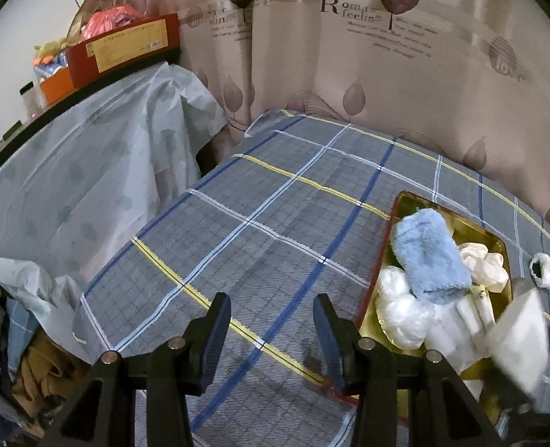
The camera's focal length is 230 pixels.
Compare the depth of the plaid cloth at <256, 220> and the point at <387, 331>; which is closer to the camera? the point at <387, 331>
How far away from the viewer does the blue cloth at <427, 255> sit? approximately 19.0 centimetres
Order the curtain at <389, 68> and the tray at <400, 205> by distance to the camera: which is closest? the tray
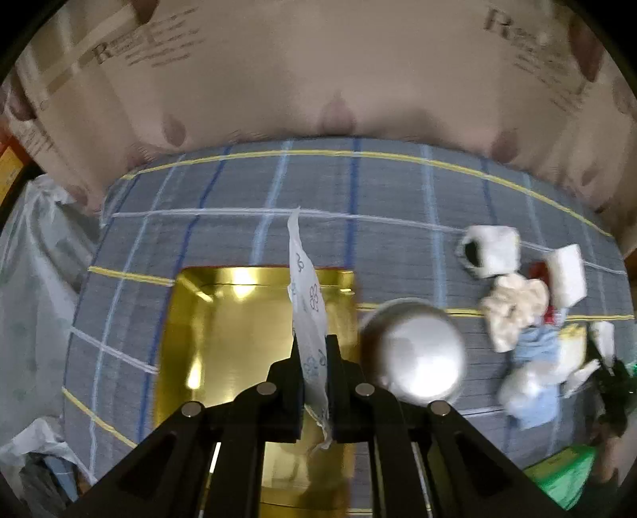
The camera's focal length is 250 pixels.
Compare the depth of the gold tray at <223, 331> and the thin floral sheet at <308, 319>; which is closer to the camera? the thin floral sheet
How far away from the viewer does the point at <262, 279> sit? approximately 23.7 centimetres
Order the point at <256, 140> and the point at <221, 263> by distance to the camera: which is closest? the point at <221, 263>
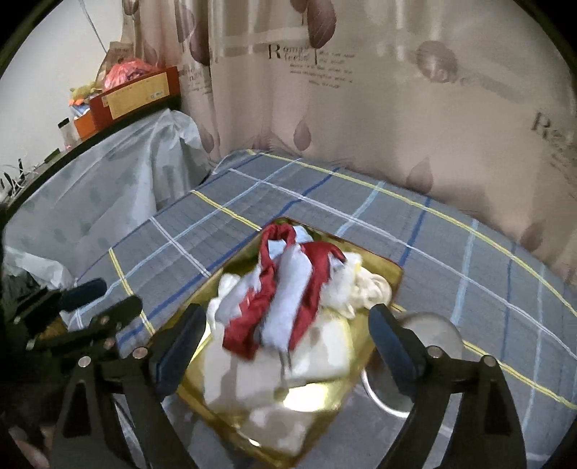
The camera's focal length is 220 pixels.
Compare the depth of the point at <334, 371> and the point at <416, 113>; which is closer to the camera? the point at <334, 371>
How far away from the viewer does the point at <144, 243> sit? approximately 33.9 centimetres
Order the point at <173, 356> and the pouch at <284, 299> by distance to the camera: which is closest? the point at <173, 356>
